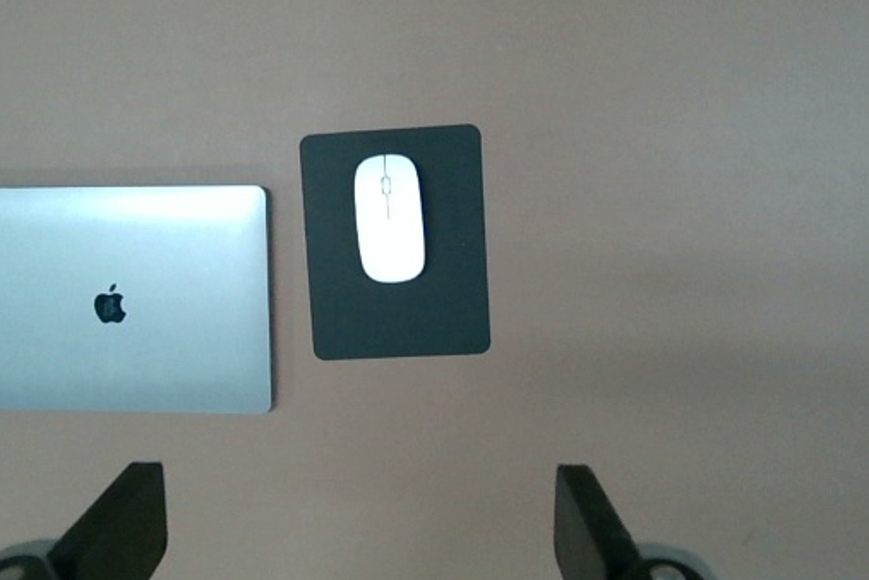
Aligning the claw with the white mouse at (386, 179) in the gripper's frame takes 4 millimeters to the left and 85 millimeters up.
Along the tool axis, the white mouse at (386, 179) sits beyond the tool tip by 438 millimeters.
